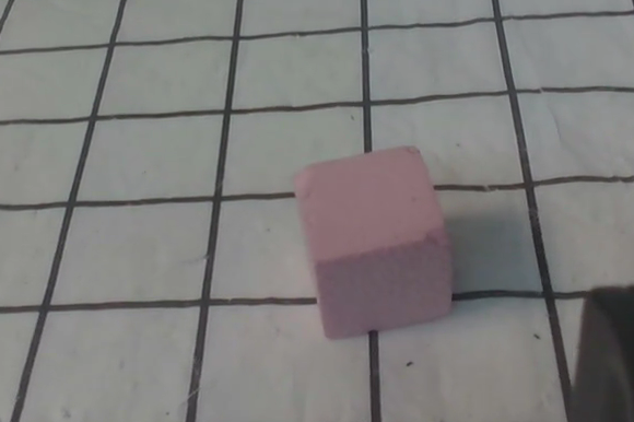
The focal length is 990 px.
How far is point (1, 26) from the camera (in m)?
0.397
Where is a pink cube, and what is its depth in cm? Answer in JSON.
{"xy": [370, 209], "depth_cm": 25.7}
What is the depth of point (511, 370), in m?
0.257
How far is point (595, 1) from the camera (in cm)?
35.7
